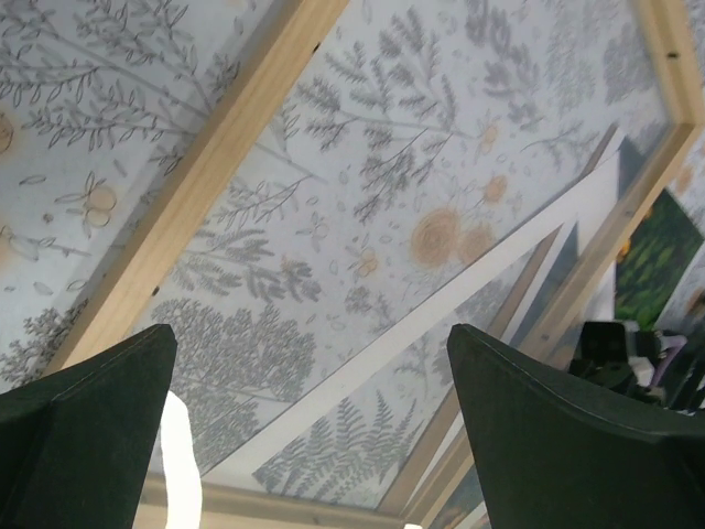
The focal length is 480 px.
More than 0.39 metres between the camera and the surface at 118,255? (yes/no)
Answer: no
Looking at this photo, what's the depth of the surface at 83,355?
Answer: 0.190 metres
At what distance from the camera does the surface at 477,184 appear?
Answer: 0.302 metres
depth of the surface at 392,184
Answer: 0.263 metres
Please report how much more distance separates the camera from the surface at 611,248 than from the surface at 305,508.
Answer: 0.084 metres
